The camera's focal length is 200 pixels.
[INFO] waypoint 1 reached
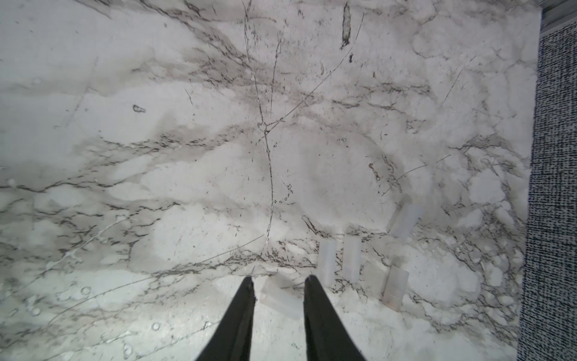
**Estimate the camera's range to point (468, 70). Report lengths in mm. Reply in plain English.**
Along the camera's viewing axis, point (468, 70) is 241 millimetres out.

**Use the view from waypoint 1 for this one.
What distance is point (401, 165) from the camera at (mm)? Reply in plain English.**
Point (401, 165) lies at roughly 211 millimetres from the camera.

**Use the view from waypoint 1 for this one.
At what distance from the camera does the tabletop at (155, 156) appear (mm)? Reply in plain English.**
The estimated depth of the tabletop at (155, 156) from the camera is 156 millimetres.

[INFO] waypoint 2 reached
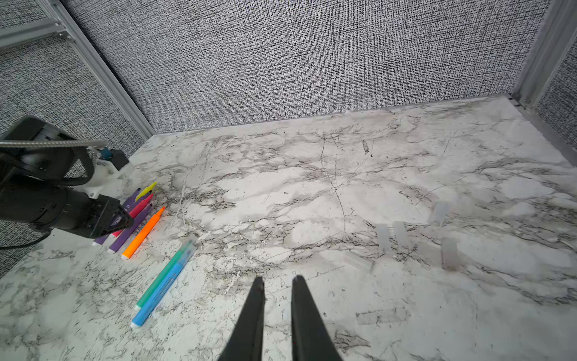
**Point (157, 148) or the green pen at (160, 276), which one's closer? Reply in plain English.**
Between the green pen at (160, 276) and point (157, 148), the lens is nearest to the green pen at (160, 276).

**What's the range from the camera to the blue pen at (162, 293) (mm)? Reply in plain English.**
The blue pen at (162, 293) appears at a camera distance of 332 millimetres.

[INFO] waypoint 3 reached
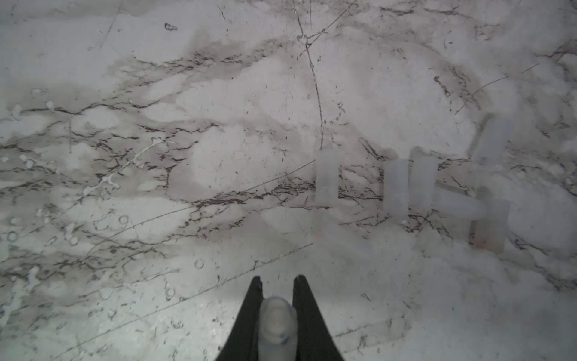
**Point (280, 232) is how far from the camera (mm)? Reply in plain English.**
The image puts point (280, 232) at a depth of 136 millimetres.

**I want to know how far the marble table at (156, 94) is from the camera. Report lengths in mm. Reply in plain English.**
The range from the camera to the marble table at (156, 94) is 136 millimetres.

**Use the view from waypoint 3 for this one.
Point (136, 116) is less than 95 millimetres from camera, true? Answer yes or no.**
No

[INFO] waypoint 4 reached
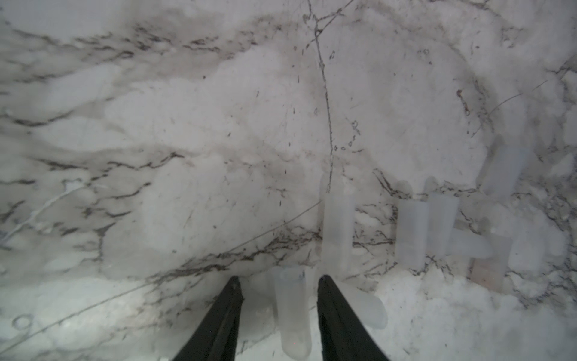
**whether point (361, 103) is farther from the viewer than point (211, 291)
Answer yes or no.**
Yes

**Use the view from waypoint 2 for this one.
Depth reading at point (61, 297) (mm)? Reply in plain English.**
The camera sees point (61, 297) at a depth of 389 millimetres.

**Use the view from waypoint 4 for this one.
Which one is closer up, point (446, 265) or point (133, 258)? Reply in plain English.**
Comparing point (446, 265) with point (133, 258), the nearer to the camera is point (133, 258).

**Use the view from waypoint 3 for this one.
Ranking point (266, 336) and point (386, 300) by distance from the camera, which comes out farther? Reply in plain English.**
Looking at point (266, 336) and point (386, 300), the one further back is point (386, 300).

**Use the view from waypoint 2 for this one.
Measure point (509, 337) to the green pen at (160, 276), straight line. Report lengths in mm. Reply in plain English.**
Point (509, 337) and the green pen at (160, 276) are 458 millimetres apart.

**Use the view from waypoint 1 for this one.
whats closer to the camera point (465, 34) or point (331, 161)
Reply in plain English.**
For point (465, 34) versus point (331, 161), closer to the camera is point (331, 161).

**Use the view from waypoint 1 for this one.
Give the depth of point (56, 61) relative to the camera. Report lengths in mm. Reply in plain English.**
The range from the camera to point (56, 61) is 143 millimetres.

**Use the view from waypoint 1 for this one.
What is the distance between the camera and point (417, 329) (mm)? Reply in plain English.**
Seen from the camera, point (417, 329) lies at a depth of 207 millimetres.

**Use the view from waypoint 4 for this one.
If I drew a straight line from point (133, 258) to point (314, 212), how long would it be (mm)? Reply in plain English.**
In the real scene, point (133, 258) and point (314, 212) are separated by 85 millimetres, point to point.

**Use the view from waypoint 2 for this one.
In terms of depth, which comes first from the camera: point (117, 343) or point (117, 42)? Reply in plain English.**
Of point (117, 343) and point (117, 42), the shallower in depth is point (117, 343).

